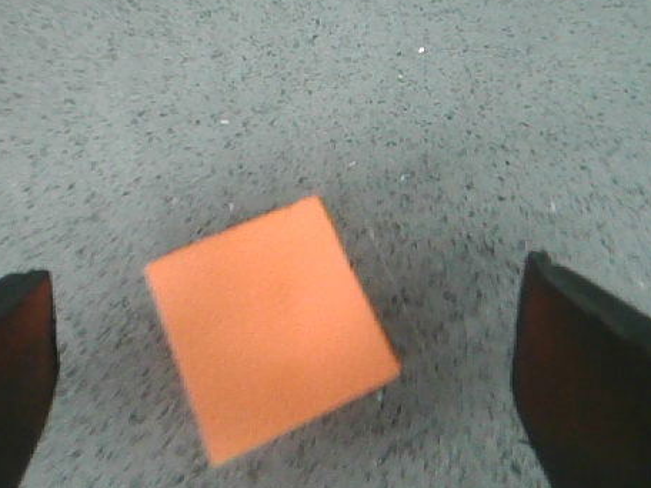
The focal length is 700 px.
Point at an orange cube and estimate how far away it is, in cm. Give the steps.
Pixel: (276, 337)
Opposite edges: (219, 234), (308, 419)
Apparent span = √((308 - 219)² + (419 - 234)²) = 205 px
Actual span ≈ 5.9 cm
Distance = focal length × actual span / apparent span = 700 × 5.9 / 205 = 20.1 cm
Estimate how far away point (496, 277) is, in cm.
28.2
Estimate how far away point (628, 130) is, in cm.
31.7
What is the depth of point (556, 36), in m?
0.337
